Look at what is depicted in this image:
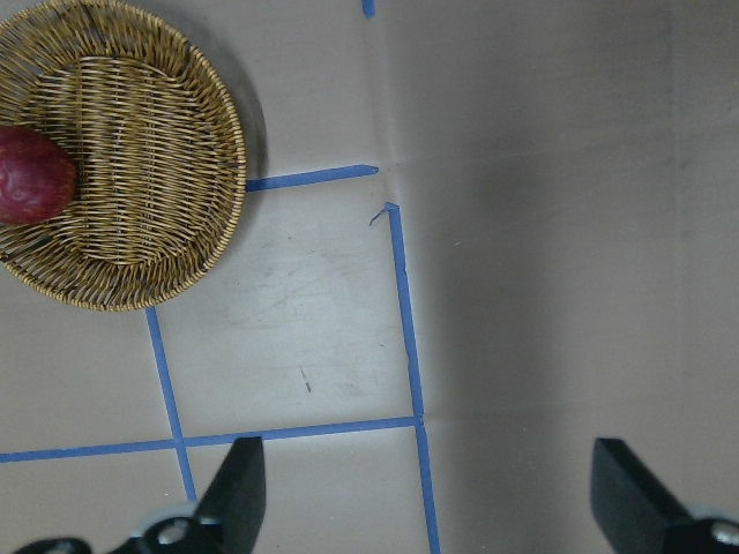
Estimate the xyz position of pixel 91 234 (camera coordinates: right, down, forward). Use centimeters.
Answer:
(-26.1, -3.8, 48.7)

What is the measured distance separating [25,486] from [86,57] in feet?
1.439

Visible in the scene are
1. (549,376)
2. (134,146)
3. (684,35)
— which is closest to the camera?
(684,35)

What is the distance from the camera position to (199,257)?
0.466m

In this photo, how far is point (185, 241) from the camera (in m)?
0.483

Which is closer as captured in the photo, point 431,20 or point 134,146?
point 431,20

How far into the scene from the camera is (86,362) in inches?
20.57

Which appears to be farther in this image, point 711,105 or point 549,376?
point 549,376

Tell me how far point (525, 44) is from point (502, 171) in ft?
0.332

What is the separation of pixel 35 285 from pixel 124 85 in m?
0.193

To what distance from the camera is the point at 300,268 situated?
48.8 cm

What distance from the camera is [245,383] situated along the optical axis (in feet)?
1.703

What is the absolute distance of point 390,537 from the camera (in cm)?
54.7

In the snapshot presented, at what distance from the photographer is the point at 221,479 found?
0.413 feet

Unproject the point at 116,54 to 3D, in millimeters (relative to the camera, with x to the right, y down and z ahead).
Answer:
(-220, -185, 448)

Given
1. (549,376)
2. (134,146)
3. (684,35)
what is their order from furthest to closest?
1. (549,376)
2. (134,146)
3. (684,35)

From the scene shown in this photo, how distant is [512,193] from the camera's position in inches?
18.13

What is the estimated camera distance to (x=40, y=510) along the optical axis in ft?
1.865

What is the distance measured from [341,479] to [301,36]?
41.0 centimetres

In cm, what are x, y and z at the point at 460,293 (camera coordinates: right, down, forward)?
(7.2, 1.5, 48.4)

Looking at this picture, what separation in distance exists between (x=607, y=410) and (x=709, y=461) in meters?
0.112

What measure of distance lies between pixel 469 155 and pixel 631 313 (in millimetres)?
201
